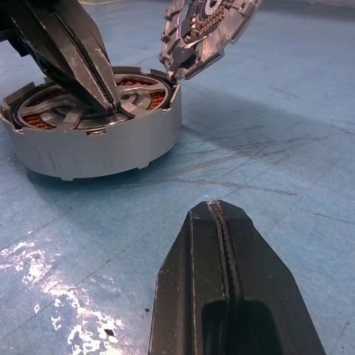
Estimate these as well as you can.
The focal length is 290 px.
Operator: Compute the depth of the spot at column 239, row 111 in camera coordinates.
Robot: ~8.0 inches
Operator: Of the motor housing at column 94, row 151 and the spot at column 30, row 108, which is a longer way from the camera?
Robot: The spot at column 30, row 108
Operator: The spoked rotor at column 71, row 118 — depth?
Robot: ~5.6 inches
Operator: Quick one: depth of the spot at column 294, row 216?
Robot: ~4.8 inches
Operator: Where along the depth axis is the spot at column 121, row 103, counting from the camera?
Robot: ~6.1 inches
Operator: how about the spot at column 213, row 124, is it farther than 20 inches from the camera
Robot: No
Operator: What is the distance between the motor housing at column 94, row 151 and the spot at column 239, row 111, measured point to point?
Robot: ~4.5 inches
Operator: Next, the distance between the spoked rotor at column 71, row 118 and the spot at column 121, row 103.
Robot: ~1.1 inches
